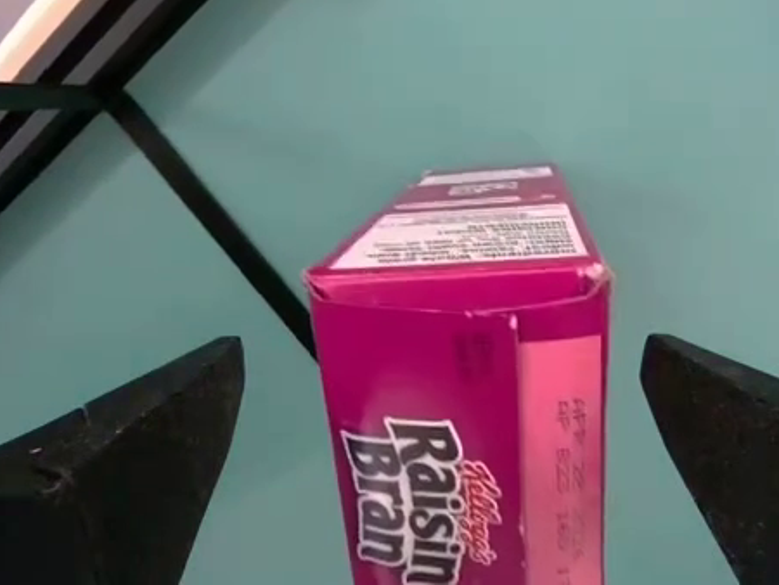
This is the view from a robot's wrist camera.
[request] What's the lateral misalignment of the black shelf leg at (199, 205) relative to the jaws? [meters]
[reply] left by 0.098
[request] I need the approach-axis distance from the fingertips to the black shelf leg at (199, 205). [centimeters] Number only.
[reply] 12.6
